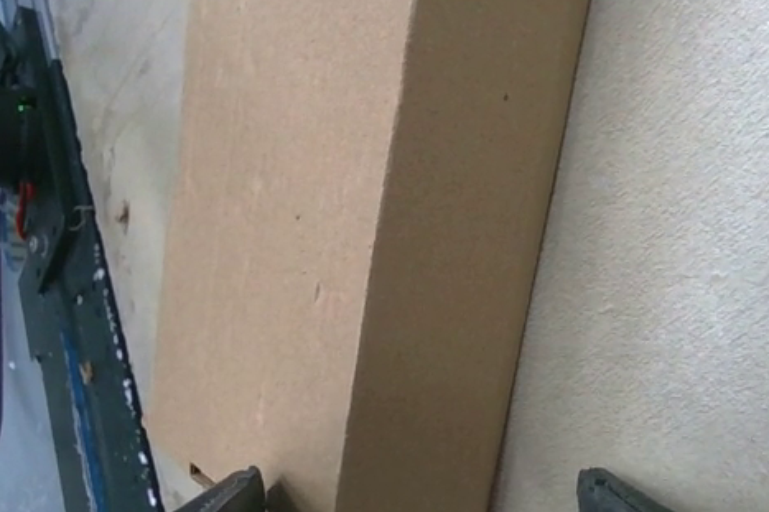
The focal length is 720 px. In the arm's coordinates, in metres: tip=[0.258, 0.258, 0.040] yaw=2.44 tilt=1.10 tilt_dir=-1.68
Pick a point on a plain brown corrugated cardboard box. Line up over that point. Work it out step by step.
Plain brown corrugated cardboard box: at (381, 50)
Spot straight below the gripper: (422, 467)
Gap right in the picture ~ 0.012 m, ignoring height (the point only appears left of the landing spot because of the viewpoint)
Gap up in the picture ~ 0.078 m
Picture right, in the arm's axes = (cos(yaw), sin(yaw)) = (cos(2.44), sin(2.44)) = (-0.764, 0.645)
Picture up, in the arm's axes = (-sin(yaw), cos(yaw)) = (-0.645, -0.764)
Move = gap right * picture right + gap up * picture up = 0.012 * (-0.764, 0.645) + 0.078 * (-0.645, -0.764) = (-0.059, -0.052) m
Target = tip + move = (0.258, 0.258) + (-0.059, -0.052) = (0.199, 0.206) m
Distance to move = sqrt((-0.059)**2 + (-0.052)**2) = 0.079 m
Lined up before moving (within 0.02 m)? 0.079 >= 0.02, so no
